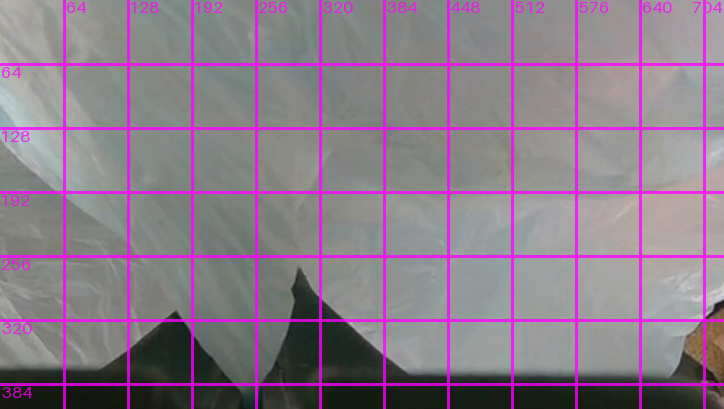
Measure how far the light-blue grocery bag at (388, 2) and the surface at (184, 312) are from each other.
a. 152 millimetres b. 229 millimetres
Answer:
a
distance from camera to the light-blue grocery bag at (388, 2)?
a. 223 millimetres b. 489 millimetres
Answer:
a
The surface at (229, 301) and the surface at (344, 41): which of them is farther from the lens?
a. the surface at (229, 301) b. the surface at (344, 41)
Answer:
b
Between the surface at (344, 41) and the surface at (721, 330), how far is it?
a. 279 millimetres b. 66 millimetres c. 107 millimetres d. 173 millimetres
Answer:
a
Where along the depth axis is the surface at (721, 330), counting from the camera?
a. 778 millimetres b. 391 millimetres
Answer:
b
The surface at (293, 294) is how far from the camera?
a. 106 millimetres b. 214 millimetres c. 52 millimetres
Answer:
a
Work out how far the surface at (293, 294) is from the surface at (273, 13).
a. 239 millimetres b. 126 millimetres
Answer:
b
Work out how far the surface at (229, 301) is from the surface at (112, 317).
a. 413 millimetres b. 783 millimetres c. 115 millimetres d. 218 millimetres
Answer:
c
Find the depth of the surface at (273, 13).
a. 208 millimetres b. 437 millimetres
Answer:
a
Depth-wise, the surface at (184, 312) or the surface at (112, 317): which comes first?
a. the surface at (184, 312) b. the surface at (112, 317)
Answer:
a
